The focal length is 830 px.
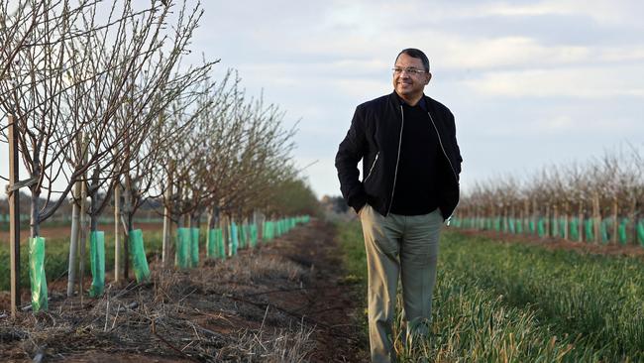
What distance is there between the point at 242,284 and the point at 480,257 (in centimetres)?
667

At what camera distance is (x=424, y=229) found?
5094 mm

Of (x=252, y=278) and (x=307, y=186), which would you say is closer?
(x=252, y=278)

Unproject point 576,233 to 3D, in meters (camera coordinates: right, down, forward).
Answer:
(11.00, 2.25, 35.97)

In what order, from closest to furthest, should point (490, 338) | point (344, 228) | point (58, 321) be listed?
point (490, 338)
point (58, 321)
point (344, 228)

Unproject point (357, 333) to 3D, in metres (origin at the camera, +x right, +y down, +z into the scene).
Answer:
(0.32, 1.38, 7.53)

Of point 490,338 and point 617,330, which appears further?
point 617,330

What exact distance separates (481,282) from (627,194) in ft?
69.2

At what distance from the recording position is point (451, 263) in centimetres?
1307

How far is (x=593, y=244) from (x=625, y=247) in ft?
6.97

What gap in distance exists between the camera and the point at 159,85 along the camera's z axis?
662 centimetres

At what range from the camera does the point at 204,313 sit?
6.27 m

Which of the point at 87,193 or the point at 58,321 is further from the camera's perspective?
the point at 87,193

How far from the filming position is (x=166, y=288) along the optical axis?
7.72 m

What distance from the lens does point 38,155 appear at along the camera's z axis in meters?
6.46

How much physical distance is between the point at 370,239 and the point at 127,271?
5.94 meters

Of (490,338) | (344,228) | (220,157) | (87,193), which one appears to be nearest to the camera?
(490,338)

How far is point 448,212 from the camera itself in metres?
5.18

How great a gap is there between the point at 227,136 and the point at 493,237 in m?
25.5

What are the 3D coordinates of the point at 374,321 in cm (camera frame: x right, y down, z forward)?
(32, 86, 508)

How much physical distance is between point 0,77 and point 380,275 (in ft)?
8.49

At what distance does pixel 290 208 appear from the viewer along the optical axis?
45750 mm

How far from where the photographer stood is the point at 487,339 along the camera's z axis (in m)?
4.54
